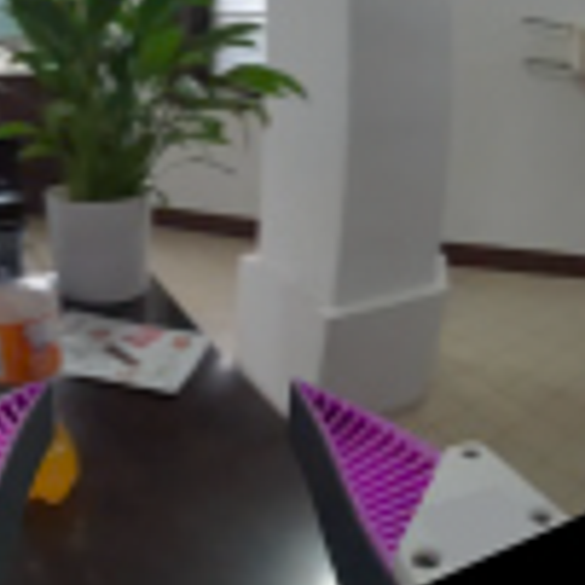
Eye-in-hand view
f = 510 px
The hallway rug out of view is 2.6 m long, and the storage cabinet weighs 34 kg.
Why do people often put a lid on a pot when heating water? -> A lid traps heat, so the water boils faster.
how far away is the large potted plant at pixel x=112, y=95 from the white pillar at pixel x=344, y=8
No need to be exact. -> 0.8 m
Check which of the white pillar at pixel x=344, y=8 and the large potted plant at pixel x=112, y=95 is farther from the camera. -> the white pillar
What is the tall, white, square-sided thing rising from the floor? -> A pillar
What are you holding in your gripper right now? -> Nothing that can be seen
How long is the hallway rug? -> The hallway rug is 2.6 m long.
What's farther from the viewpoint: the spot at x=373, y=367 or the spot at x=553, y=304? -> the spot at x=553, y=304
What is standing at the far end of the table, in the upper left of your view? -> A potted plant
